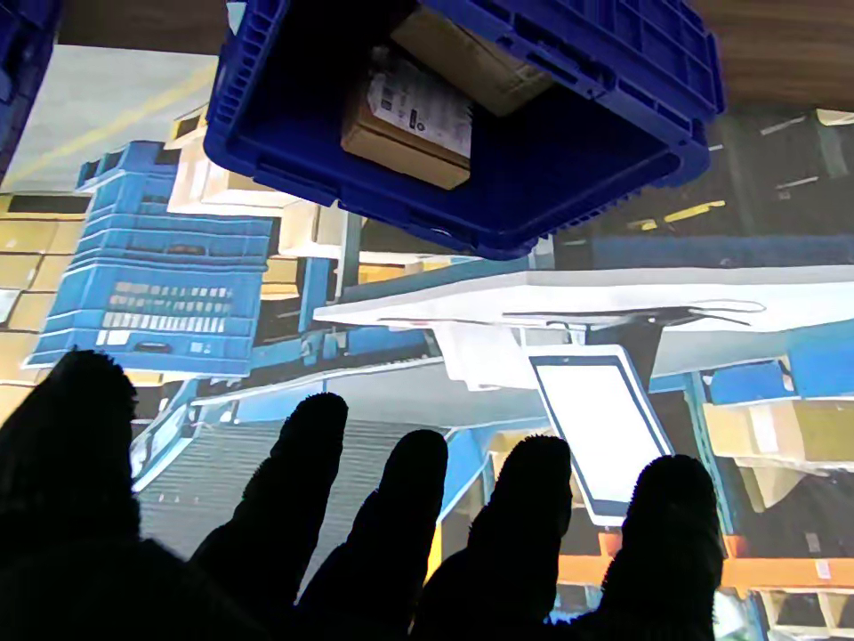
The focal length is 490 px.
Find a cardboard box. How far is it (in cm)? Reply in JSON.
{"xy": [406, 127], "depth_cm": 36.0}
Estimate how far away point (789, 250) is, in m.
0.411
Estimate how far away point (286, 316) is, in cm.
40.8
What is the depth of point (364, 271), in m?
0.428
